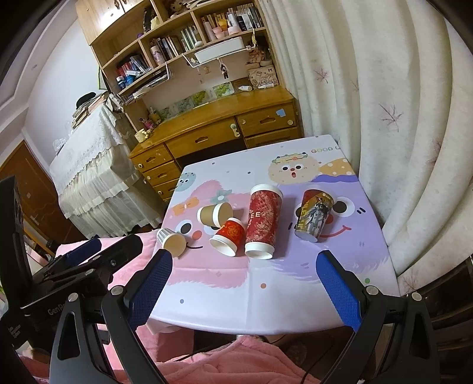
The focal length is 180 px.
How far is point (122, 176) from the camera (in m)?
1.155
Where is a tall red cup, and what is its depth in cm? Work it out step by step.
Position in the image: (266, 198)
Endpoints: (248, 219), (277, 223)
Size in pixels = sqrt((277 - 248)^2 + (223 - 219)^2) = 29 px
Physical size: about 7.0 cm
Distance = focal length * physical size / size in pixels = 180 * 7.0 / 29 = 43.4 cm
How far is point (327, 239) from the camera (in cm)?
40.2
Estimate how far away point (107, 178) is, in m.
1.111
